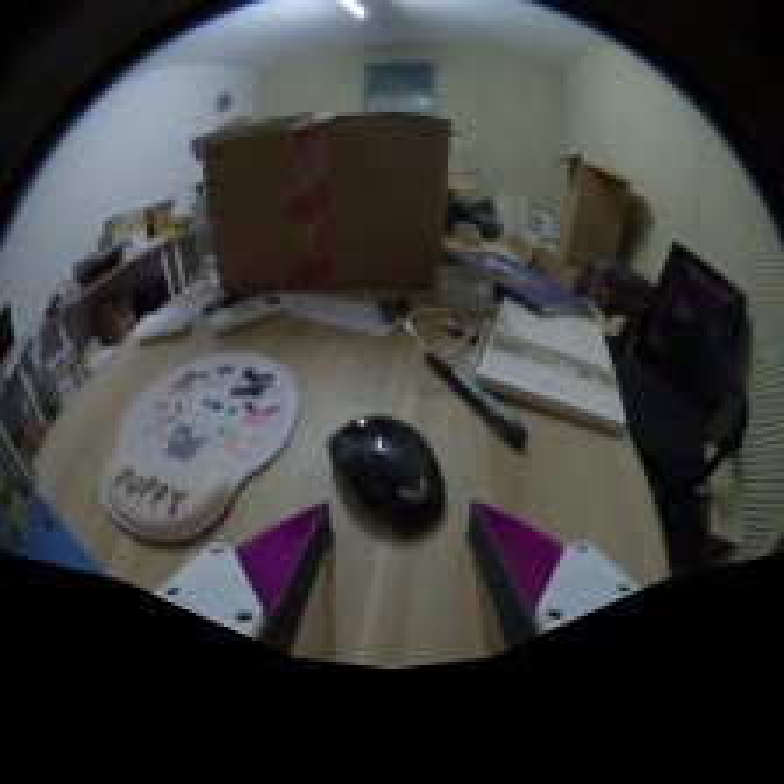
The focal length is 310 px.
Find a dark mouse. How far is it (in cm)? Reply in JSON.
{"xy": [386, 460], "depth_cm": 20.3}
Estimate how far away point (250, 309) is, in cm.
42.2
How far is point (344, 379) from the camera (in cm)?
31.9
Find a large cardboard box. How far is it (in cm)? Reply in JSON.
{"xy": [341, 201], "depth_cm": 40.7}
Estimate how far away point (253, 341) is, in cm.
38.3
